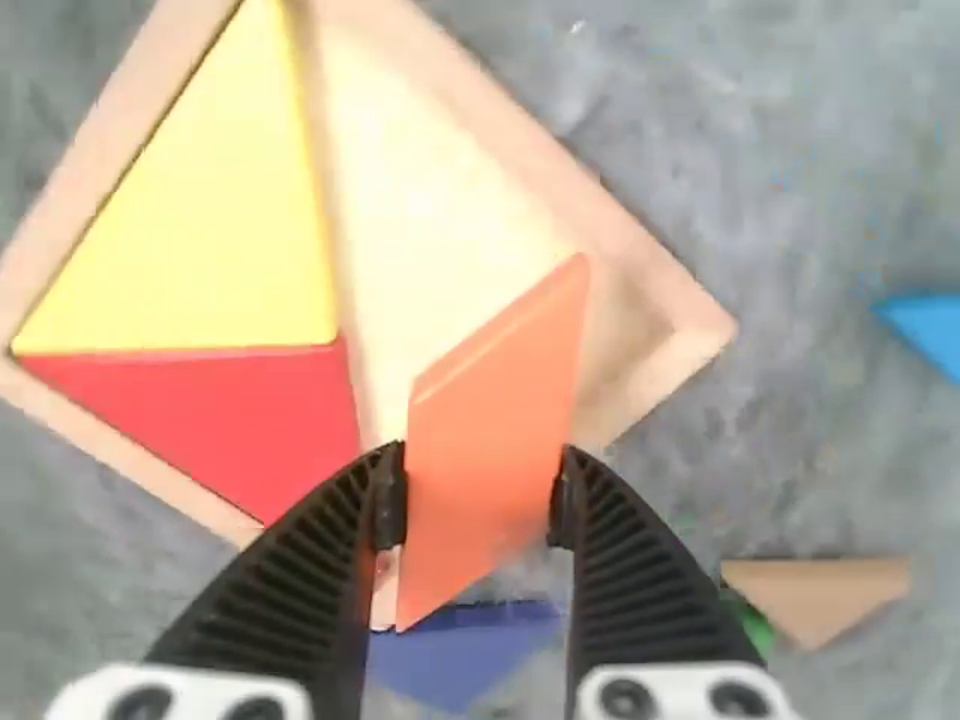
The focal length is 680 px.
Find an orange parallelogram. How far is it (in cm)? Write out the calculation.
Position in the image: (488, 428)
Edges: (408, 433), (561, 450)
Size in pixels = √((561 − 408)² + (450 − 433)²) = 154 px
True size ≈ 2.9 cm
Distance from the camera = focal length × true size ÷ size in pixels = 680 × 2.9 ÷ 154 = 12.8 cm
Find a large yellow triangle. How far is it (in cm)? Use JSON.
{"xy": [197, 242], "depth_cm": 14.4}
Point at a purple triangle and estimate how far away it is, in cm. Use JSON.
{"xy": [452, 653], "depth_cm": 20.4}
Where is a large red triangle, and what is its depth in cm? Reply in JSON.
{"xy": [212, 422], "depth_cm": 16.2}
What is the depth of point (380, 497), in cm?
11.6
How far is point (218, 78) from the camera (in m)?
0.132
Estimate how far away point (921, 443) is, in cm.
18.4
